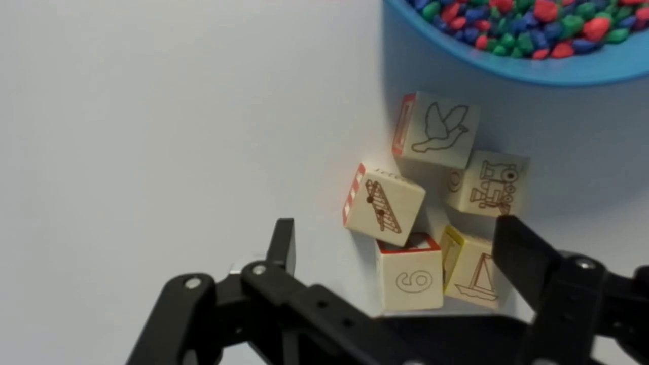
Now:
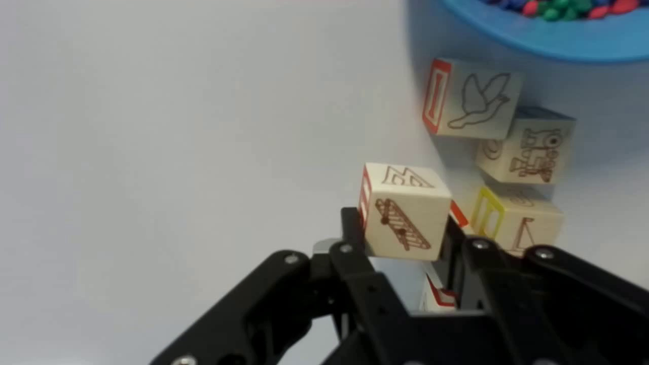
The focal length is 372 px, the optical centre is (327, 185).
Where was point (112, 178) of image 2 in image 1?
[86, 174]
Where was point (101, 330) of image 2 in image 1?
[33, 347]
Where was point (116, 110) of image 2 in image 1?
[106, 108]
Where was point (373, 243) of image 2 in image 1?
moved
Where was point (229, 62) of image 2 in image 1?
[219, 77]
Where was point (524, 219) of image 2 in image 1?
[483, 255]
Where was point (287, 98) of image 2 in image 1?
[268, 116]
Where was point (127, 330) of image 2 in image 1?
[62, 350]
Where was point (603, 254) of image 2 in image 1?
hidden
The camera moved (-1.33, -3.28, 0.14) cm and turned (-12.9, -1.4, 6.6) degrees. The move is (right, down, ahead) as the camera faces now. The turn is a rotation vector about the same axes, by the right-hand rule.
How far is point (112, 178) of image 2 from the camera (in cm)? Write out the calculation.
Match in image 1: (86, 174)
Lens distortion: small
Without the rotation = (86, 174) rotated by (12.9, 1.4, -6.6) degrees = (89, 117)
Parallax in y = 117 - 178 = -61 px
Pixels from centre = 117 - 185 = -68 px
Depth = (focal length * move down - pixels from centre * move ahead) / parallax = (372 * (-3.28) - (-68) * 0.14) / (-61) = (-1220.16 - (-9.52)) / (-61) = -1210.64 / (-61) = 19.8 cm
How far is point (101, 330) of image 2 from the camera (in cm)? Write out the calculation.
Match in image 1: (33, 347)
Lens distortion: small
Without the rotation = (33, 347) rotated by (12.9, 1.4, -6.6) degrees = (83, 282)
Parallax in y = 282 - 330 = -48 px
Pixels from centre = 282 - 185 = 97 px
Depth = (focal length * move down - pixels from centre * move ahead) / parallax = (372 * (-3.28) - 97 * 0.14) / (-48) = (-1220.16 - 13.58) / (-48) = -1233.74 / (-48) = 25.7 cm
